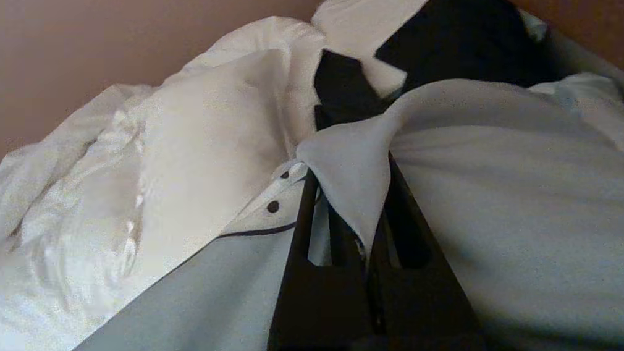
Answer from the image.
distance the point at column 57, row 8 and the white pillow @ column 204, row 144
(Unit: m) ~1.603m.
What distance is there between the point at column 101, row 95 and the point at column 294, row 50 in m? ~0.914m.
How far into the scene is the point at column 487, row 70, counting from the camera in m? ~0.708m.
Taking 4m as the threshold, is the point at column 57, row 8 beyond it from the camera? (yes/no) No.
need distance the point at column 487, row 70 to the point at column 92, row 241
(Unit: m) ~0.849m.
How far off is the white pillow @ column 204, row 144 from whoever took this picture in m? ~0.836m.
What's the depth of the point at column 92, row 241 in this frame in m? ~0.844m.
